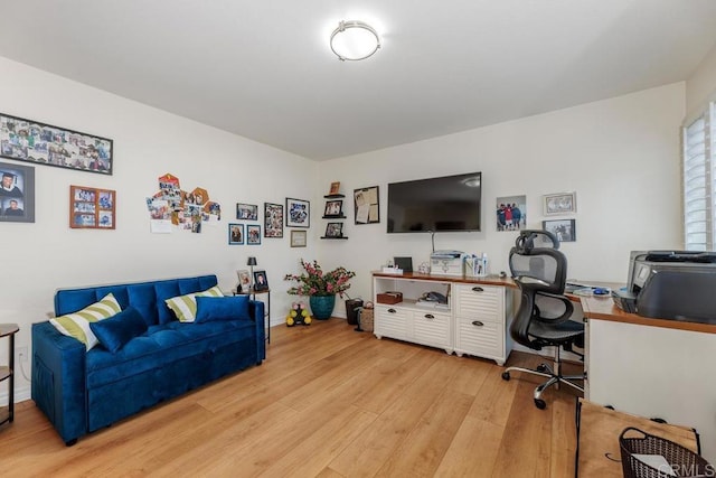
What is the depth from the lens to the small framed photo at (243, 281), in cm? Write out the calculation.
Edges: (244, 269), (243, 293)
Real size across the view: about 30.0 cm
Size in pixels = sqrt((244 - 243)^2 + (293 - 269)^2) = 24 px
Focal length: about 290 px
Distance = focal length * real size / size in pixels = 290 * 30.0 / 24 = 362.5 cm
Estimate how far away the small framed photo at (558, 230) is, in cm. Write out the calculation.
Edges: (542, 228), (575, 228)
Real size across the view: about 33.4 cm
Size in pixels = 575 - 542 = 33 px
Distance = focal length * real size / size in pixels = 290 * 33.4 / 33 = 293.5 cm
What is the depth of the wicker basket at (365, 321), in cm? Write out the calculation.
Edges: (366, 307), (366, 332)
Real size across the view: about 32.0 cm
Size in pixels = 332 - 307 = 25 px
Distance = focal length * real size / size in pixels = 290 * 32.0 / 25 = 371.2 cm
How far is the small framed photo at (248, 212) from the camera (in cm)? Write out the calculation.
Edges: (235, 212), (258, 212)
Real size across the view: about 29.4 cm
Size in pixels = 258 - 235 = 23 px
Distance = focal length * real size / size in pixels = 290 * 29.4 / 23 = 370.7 cm
